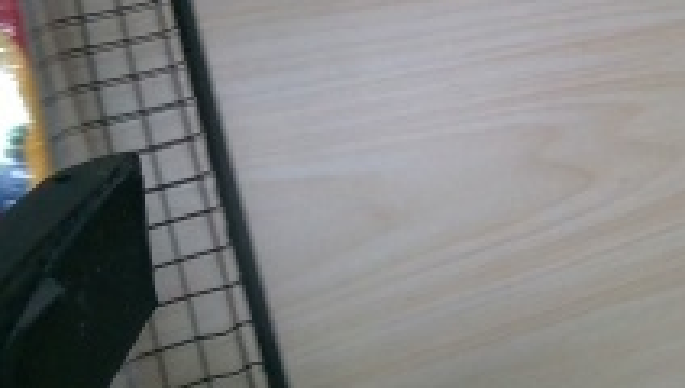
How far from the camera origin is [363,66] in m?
0.258

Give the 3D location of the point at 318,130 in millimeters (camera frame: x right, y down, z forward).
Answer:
(-8, -23, 251)

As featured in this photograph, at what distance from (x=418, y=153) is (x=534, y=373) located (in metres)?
0.088

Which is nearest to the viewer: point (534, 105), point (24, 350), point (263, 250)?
point (24, 350)

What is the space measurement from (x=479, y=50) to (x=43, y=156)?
0.171 m

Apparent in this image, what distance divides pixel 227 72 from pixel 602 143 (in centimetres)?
14.5

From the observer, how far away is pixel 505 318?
9.95 inches

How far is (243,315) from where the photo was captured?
0.240 meters

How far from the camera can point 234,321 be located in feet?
0.783

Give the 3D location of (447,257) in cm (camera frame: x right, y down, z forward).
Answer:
(3.8, 2.2, 25.3)

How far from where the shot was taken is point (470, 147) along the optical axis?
260mm

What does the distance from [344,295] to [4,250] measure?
0.585 feet

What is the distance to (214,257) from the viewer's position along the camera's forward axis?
24.1 cm

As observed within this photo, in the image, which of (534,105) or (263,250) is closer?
(263,250)

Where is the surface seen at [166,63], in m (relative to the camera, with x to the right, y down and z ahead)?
(-0.061, -0.046, 0.246)

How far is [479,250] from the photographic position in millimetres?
255

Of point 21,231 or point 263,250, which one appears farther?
point 263,250

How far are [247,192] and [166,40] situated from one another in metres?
0.061

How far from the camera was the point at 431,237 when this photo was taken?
25.3cm

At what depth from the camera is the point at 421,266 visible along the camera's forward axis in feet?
0.823

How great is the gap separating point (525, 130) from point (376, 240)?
72mm

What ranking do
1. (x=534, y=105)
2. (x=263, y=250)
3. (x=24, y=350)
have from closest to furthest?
(x=24, y=350)
(x=263, y=250)
(x=534, y=105)
